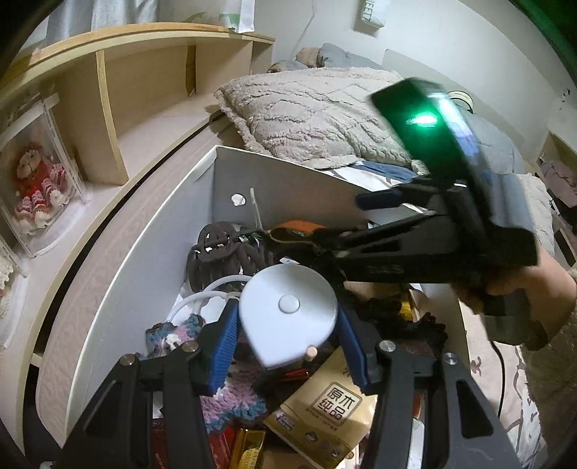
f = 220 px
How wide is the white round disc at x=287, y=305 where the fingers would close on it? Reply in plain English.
That'd be about 1.9 in.
